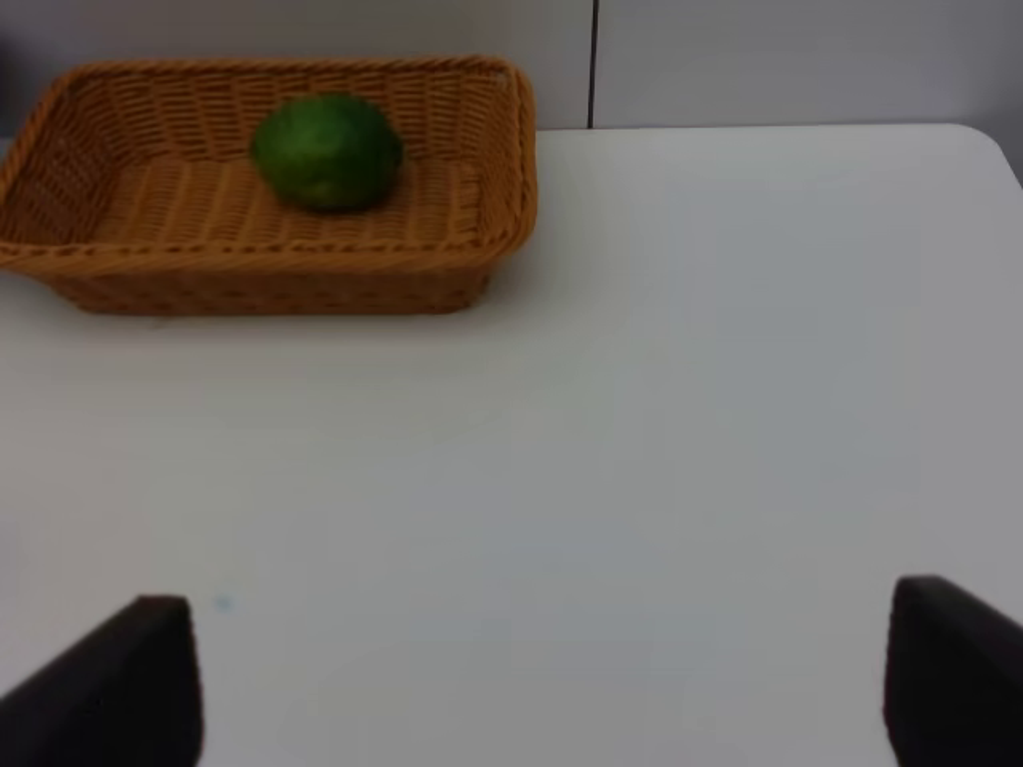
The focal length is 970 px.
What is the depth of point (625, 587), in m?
0.43
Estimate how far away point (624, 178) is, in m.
0.65
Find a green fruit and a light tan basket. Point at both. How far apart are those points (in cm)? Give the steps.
Green fruit: at (326, 151), depth ~ 57.1 cm
Light tan basket: at (258, 274), depth ~ 49.8 cm
Difference across the image ~ 8.3 cm
Depth difference = 57.1 - 49.8 = 7.3 cm
Straight-line distance = sqrt(difference across the image**2 + depth difference**2) = sqrt(8.3**2 + 7.3**2) = 11.1 cm
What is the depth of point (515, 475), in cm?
47.7
